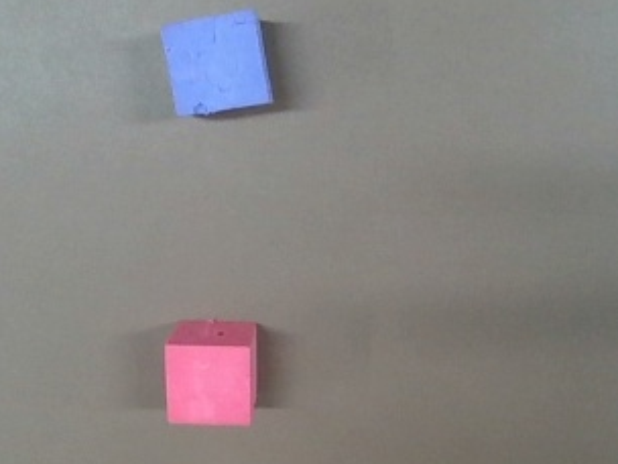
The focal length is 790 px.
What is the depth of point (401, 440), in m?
0.63
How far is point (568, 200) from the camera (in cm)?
58.0
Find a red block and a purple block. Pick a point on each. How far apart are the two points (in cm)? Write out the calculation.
Red block: at (210, 373), depth: about 55.4 cm
Purple block: at (214, 62), depth: about 50.5 cm
Gap across the image: about 20.5 cm
Depth gap = 55.4 - 50.5 = 4.9 cm
Straight-line distance = sqrt(gap across the image^2 + depth gap^2) = sqrt(20.5^2 + 4.9^2) = 21.1 cm
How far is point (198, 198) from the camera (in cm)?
58.5
